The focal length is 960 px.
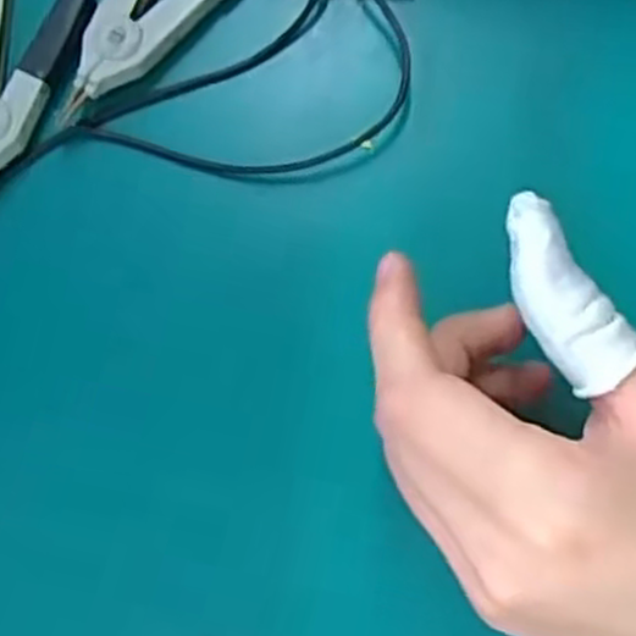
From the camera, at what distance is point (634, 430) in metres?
0.24

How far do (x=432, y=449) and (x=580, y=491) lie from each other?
0.04 metres

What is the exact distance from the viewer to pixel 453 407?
22.7cm

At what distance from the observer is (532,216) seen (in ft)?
0.77

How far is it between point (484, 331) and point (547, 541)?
64 millimetres

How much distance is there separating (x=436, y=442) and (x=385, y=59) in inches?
5.80

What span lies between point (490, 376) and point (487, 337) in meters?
0.02

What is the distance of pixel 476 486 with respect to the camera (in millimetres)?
228

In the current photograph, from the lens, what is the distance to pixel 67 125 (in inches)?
11.98

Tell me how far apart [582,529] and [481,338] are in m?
0.06

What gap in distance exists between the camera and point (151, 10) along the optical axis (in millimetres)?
302

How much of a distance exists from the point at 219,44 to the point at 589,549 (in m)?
0.20

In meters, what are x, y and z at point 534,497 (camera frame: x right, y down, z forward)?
(0.049, 0.040, 0.220)

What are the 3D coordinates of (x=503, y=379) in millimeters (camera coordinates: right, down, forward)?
(53, 17, 277)

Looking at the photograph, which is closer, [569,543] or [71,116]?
[569,543]

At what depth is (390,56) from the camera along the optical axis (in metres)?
0.32

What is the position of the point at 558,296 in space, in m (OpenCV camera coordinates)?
(0.059, -0.006, 0.237)

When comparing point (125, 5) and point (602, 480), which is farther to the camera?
point (125, 5)

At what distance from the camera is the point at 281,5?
318 millimetres

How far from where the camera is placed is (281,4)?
1.044 ft
